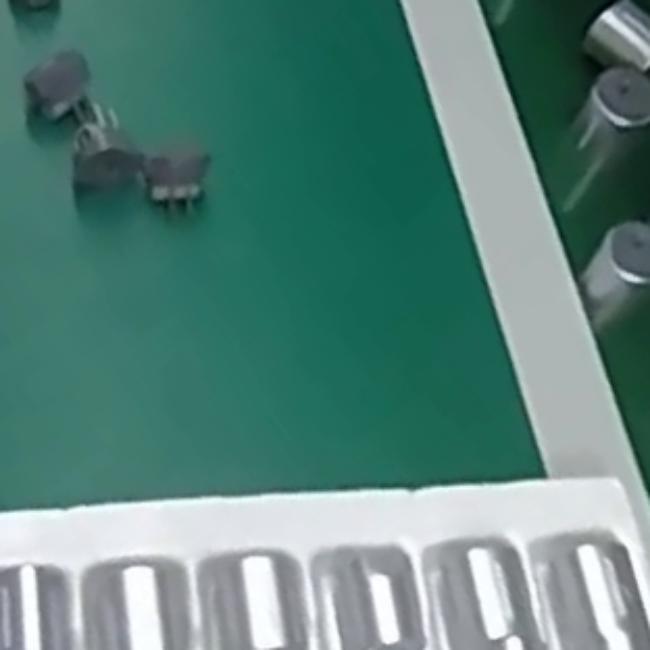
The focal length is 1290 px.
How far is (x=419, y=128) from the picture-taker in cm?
70.4

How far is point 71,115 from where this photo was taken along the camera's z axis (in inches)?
23.47

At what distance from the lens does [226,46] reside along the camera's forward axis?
2.307ft

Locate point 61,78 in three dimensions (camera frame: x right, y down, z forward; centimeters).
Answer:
(-11.8, -11.0, 58.2)

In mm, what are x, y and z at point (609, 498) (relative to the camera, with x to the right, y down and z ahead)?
(112, 70, 523)

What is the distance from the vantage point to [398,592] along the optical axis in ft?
1.555

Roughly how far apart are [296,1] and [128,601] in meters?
0.364

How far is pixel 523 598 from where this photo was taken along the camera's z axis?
48.7 centimetres

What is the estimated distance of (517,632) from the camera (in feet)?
1.556

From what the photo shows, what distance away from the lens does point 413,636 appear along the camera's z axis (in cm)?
46.7

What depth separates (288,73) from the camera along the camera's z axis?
0.703 m

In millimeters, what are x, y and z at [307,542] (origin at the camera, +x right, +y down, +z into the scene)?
(-7, 84, 491)

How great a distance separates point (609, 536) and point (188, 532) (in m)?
0.162

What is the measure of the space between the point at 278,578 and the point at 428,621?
0.195 feet

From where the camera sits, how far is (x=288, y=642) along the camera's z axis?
1.508 ft
